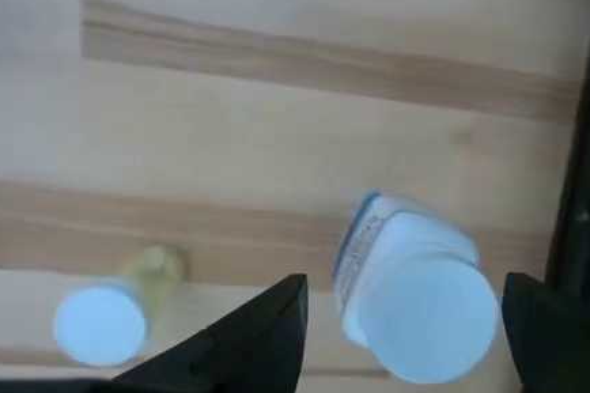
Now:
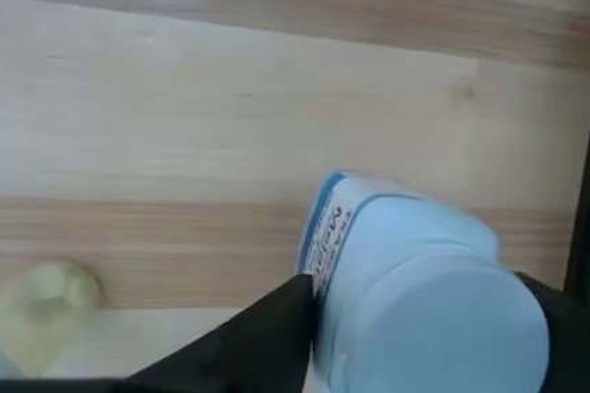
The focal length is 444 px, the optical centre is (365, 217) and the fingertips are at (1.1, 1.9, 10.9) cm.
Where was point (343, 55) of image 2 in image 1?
[371, 108]
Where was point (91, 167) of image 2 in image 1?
[188, 181]
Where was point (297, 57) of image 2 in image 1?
[338, 109]
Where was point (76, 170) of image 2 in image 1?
[178, 182]
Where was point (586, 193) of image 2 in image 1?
[561, 221]
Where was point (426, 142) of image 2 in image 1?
[431, 173]
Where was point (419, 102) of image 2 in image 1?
[427, 144]
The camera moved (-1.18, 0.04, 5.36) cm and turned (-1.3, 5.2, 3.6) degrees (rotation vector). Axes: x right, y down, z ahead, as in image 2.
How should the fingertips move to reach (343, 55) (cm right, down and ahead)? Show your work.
Match in image 1: (371, 108)
Lens distortion: small
Corrected for the turn = (371, 108) rotated by (1.3, -5.2, -3.6) degrees = (323, 98)
Shift in y = 98 - 55 = 43 px
Pixels from centre = 98 - 217 = -119 px
Depth = (focal length · move down - pixels from centre · move ahead) / shift = (444 · 0.04 - (-119) · 5.36) / 43 = (17.76 - (-637.84)) / 43 = 655.6 / 43 = 15.2 cm
Right of the camera = (x - centre x) · depth / focal length = (343 - 365) · 15.2 / 444 = -0.8 cm
Down from the camera = (y - centre y) · depth / focal length = (55 - 217) · 15.2 / 444 = -5.5 cm
From the fingertips = (right, down, depth) - fingertips = (-0.8, -5.5, 15.2) - (1.1, 1.9, 10.9) = (-1.9, -7.4, 4.3) cm
Would the fingertips close on that exact spot? no
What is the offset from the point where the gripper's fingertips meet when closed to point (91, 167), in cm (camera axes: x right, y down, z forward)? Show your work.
Match in image 1: (188, 181)
Lens distortion: small
Corrected for the turn = (188, 181) rotated by (1.3, -5.2, -3.6) degrees = (137, 182)
Shift in x = 137 - 91 = 46 px
Pixels from centre = 137 - 365 = -228 px
Depth = (focal length · move right - pixels from centre · move ahead) / shift = (444 · (-1.18) - (-228) · 5.36) / 46 = (-523.92 - (-1222.08)) / 46 = 698.16 / 46 = 15.2 cm
Right of the camera = (x - centre x) · depth / focal length = (91 - 365) · 15.2 / 444 = -9.4 cm
Down from the camera = (y - centre y) · depth / focal length = (167 - 217) · 15.2 / 444 = -1.7 cm
From the fingertips = (right, down, depth) - fingertips = (-9.4, -1.7, 15.2) - (1.1, 1.9, 10.9) = (-10.5, -3.6, 4.3) cm
Would the fingertips close on that exact spot? no
